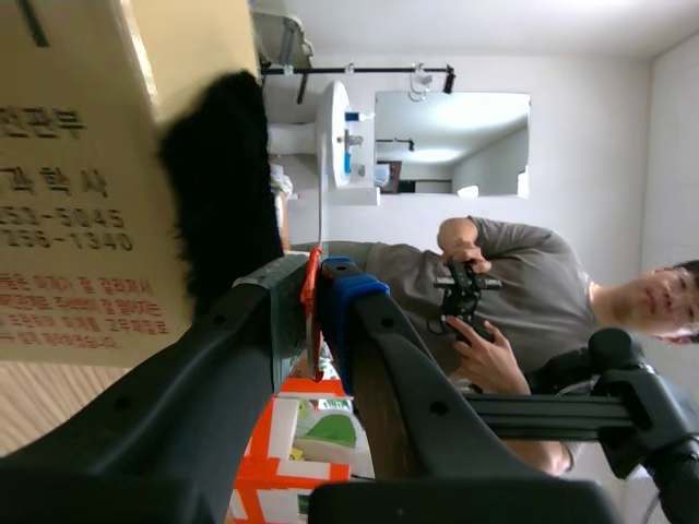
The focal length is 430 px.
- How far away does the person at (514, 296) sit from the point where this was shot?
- About 105.8 cm
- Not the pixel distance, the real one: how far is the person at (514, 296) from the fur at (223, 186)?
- About 103.5 cm
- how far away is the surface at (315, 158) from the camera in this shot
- About 233.2 cm
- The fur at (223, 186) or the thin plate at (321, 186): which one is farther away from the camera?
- The thin plate
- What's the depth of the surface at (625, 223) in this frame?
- About 240.2 cm
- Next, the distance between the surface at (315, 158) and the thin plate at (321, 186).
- About 17.5 cm
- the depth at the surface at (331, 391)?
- About 49.6 cm
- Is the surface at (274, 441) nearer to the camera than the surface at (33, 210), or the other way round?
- The surface at (33, 210)
